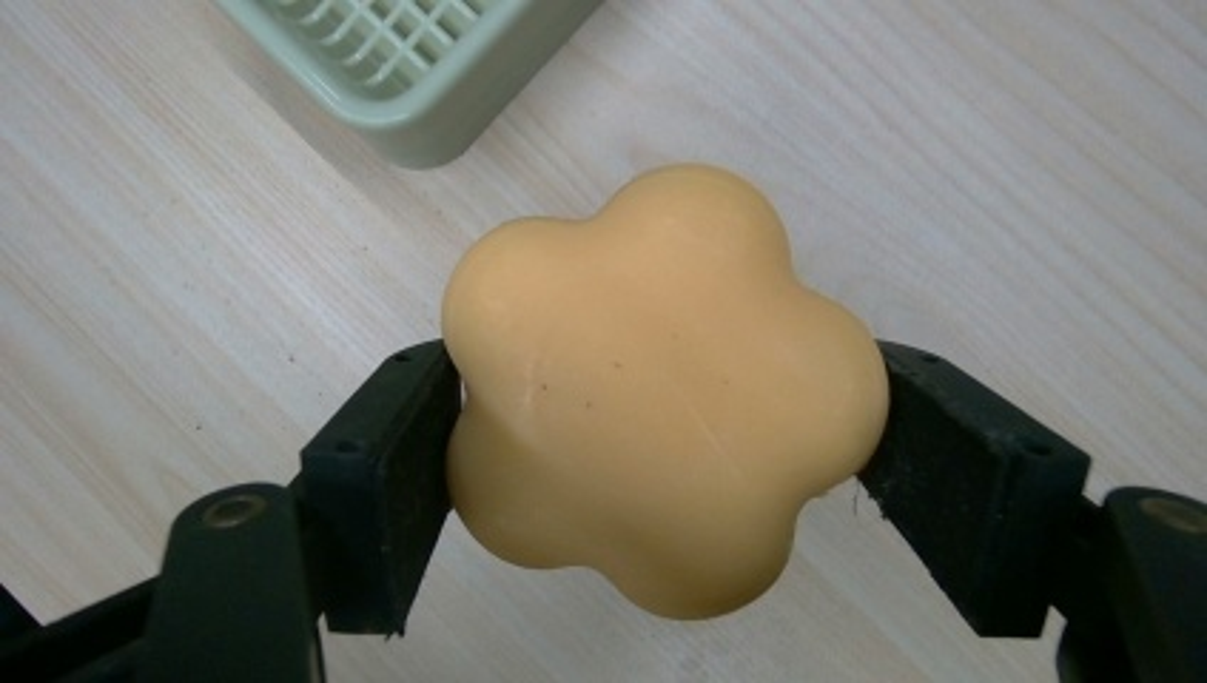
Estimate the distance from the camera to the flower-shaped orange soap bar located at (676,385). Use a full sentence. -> The z-distance from the camera to the flower-shaped orange soap bar located at (676,385) is 7.2 cm.
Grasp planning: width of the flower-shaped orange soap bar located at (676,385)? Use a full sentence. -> From the image, the width of the flower-shaped orange soap bar located at (676,385) is estimated at 5.2 cm.
